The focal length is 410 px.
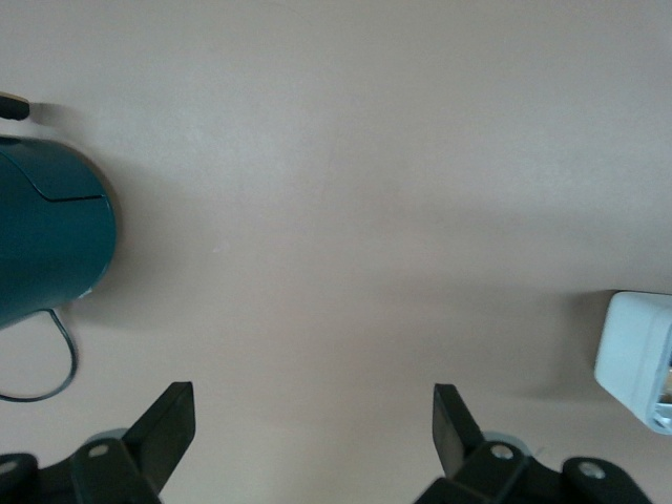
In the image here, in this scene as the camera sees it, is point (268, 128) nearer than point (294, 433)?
Yes

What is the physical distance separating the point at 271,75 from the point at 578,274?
1.630 feet

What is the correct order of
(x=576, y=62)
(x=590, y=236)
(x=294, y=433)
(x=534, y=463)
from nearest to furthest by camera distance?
(x=534, y=463) < (x=576, y=62) < (x=590, y=236) < (x=294, y=433)

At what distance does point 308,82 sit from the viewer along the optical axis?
1.722 ft

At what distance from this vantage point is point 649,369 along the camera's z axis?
478 millimetres

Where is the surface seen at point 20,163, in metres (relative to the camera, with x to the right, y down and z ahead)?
(-0.339, -0.099, 0.429)

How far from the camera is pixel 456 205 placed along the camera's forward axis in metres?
0.55

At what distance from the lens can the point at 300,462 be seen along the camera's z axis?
2.068 feet

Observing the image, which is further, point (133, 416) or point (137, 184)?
point (133, 416)

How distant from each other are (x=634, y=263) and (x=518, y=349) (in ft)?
0.65

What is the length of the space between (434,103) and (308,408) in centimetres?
46.9

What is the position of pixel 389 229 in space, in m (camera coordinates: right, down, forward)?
(0.068, -0.037, 0.559)

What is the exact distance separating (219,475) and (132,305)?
30.1 centimetres

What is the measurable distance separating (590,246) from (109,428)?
76.2cm

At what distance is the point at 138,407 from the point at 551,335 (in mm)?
627

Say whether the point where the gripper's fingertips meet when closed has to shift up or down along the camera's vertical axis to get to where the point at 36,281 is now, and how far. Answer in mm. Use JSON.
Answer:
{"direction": "up", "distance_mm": 35}

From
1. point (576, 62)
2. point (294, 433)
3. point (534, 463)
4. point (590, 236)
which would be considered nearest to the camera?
point (534, 463)

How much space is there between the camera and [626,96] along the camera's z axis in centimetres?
52.0

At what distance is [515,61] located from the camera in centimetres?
51.4

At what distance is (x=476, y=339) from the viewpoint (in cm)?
58.6

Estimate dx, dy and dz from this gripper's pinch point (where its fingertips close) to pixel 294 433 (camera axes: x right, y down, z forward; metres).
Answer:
(-0.058, 0.208, 0.457)

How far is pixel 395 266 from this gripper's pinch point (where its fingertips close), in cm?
41.6

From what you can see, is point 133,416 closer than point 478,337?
No

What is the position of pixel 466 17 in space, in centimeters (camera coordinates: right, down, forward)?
(16.0, -30.0, 50.6)

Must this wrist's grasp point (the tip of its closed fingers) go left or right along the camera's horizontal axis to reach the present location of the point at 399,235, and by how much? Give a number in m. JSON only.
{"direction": "right", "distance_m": 0.093}

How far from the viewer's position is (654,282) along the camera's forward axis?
56.5 centimetres

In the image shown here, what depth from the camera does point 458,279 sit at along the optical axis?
57.0 cm
